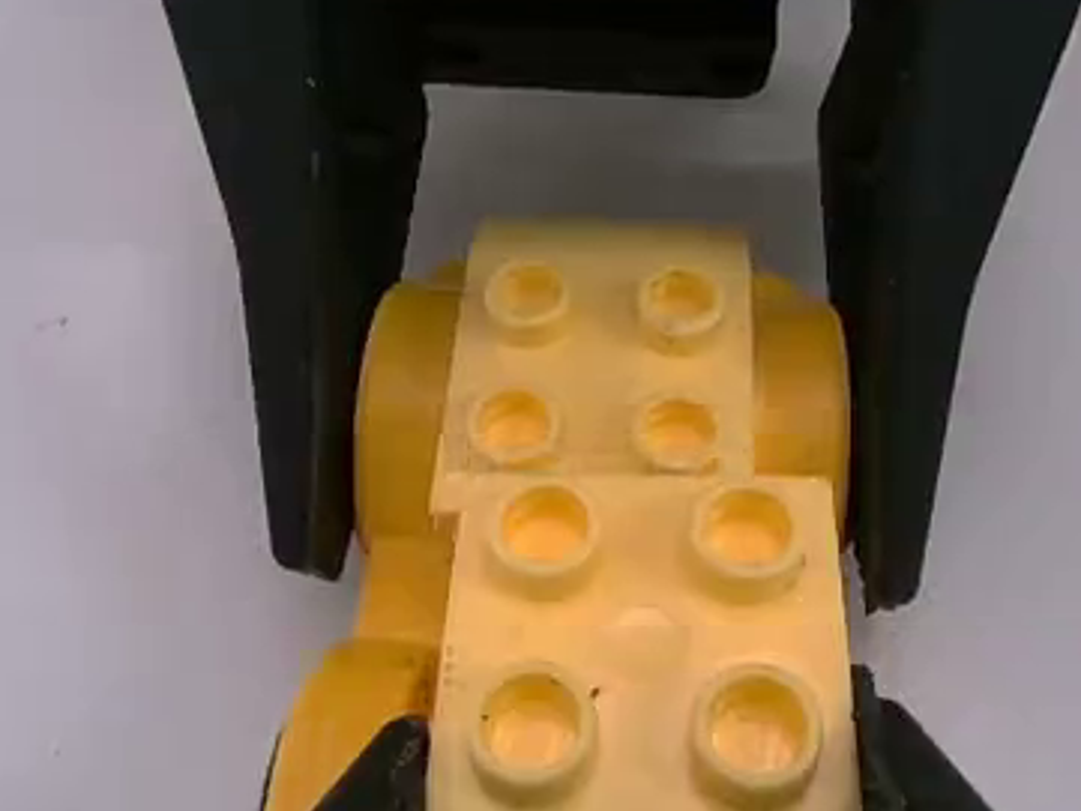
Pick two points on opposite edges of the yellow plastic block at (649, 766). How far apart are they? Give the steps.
Real size ≈ 3.1 cm
Edges: (432, 766), (854, 766)
Apparent size = 854 − 432 = 422 px
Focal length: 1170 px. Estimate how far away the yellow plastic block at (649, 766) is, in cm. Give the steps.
Depth = focal length × real size / apparent size = 1170 × 3.1 / 422 = 8.6 cm
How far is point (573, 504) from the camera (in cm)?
10.1
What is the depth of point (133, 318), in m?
0.178
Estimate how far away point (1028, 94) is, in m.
0.114
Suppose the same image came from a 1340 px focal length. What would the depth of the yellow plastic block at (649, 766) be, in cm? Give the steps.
Depth = focal length × real size / apparent size = 1340 × 3.1 / 422 = 9.8 cm
